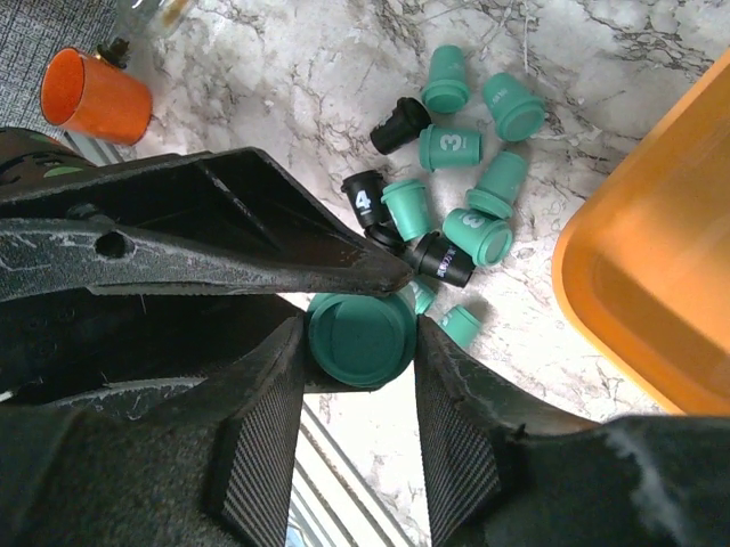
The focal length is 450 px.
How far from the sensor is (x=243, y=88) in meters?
0.466

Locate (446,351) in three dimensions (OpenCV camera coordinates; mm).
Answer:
(19, 18, 108)

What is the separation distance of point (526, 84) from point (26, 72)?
0.589 metres

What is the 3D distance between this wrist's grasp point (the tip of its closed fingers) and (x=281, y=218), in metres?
0.044

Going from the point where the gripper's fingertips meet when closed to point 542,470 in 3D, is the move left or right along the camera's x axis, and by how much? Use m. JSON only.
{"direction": "right", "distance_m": 0.024}

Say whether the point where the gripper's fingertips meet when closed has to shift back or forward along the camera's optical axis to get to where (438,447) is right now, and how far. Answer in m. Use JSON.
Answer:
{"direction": "back", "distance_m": 0.056}

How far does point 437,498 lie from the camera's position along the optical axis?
0.096 m

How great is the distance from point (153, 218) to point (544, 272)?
26.1 centimetres

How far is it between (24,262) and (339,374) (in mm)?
89

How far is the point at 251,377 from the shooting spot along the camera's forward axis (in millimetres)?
92

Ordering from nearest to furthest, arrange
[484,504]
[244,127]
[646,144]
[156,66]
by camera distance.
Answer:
[484,504] → [646,144] → [244,127] → [156,66]

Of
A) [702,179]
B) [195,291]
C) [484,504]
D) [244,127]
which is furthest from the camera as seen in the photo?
[244,127]

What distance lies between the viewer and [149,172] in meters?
0.139

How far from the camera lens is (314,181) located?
417mm

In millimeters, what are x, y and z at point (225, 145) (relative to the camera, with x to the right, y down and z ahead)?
(-151, -139, 475)

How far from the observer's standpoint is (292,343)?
116mm

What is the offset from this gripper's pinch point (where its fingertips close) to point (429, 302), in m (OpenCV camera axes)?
(0.052, 0.002, 0.186)

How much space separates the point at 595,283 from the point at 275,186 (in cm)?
23.4

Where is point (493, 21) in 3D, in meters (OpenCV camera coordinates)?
(0.098, -0.198, 0.344)

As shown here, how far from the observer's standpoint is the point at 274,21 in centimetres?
45.1

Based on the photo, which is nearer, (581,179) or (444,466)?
(444,466)

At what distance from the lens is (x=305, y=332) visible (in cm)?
13.8

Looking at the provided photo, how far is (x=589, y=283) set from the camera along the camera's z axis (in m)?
0.297

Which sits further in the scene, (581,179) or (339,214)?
(339,214)

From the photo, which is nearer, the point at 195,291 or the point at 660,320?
the point at 195,291

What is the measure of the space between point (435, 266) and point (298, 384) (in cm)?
22.3

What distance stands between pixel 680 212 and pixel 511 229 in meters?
0.104
